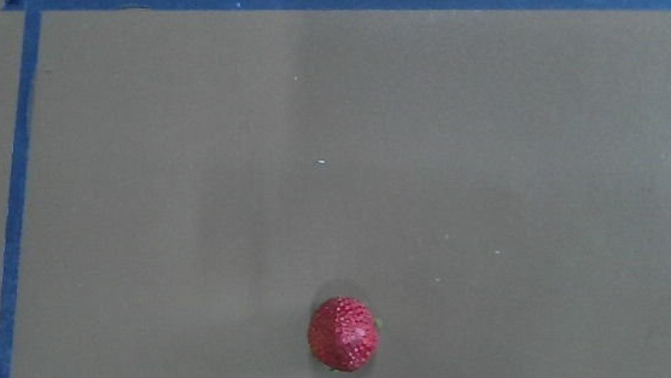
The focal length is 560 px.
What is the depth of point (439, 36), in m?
0.26
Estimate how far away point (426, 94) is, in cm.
26.1
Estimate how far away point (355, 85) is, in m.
0.27
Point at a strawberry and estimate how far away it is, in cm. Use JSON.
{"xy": [343, 338], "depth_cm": 23.4}
